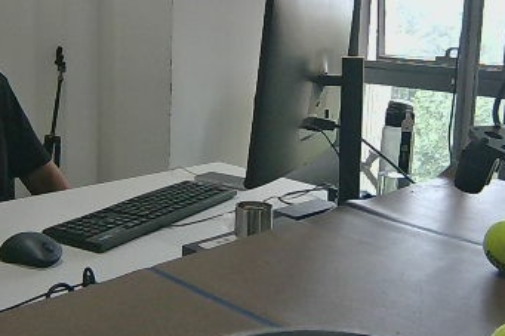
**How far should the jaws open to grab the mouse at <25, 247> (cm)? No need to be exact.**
That'd be about 6 cm.

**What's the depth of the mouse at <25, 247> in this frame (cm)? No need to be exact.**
Its depth is about 110 cm.

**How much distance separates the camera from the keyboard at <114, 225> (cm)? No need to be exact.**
125 cm or so.

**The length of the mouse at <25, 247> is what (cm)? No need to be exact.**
close to 9 cm

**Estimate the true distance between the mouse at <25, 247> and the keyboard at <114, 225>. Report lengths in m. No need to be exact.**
It comes to 0.19 m.

